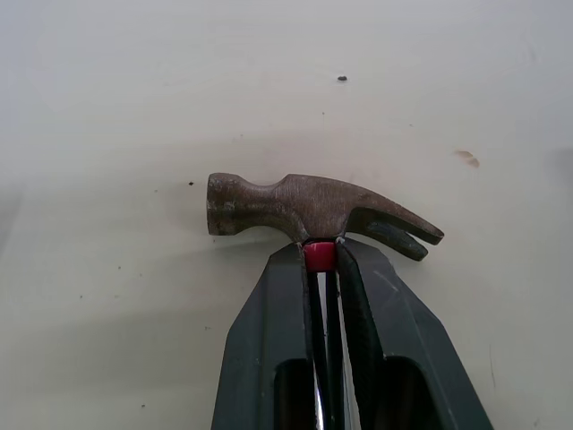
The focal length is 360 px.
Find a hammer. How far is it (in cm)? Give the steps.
Position in the image: (304, 205)
Endpoints: (207, 198), (435, 226)
Apparent size = sqrt((435 - 207)^2 + (226 - 198)^2) = 230 px
Real size ≈ 6.8 cm
Distance = focal length * real size / apparent size = 360 * 6.8 / 230 = 10.6 cm
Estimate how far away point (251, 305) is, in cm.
7.3
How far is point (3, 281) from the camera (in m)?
0.10
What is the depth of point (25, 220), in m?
0.11
